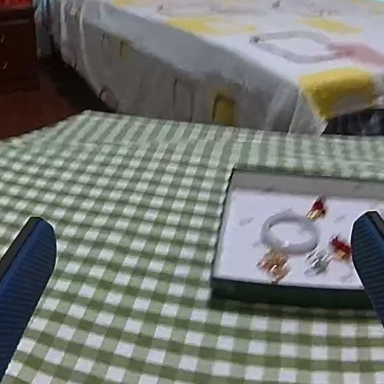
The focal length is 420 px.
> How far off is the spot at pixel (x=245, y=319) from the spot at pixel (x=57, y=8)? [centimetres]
204.0 cm
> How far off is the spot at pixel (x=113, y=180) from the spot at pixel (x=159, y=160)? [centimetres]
8.6 cm
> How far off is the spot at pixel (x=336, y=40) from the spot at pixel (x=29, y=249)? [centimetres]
115.1 cm
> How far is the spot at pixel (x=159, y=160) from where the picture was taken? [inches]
25.1 in
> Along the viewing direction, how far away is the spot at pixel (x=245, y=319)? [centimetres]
39.6 cm
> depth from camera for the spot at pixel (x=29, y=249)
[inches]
4.0 in
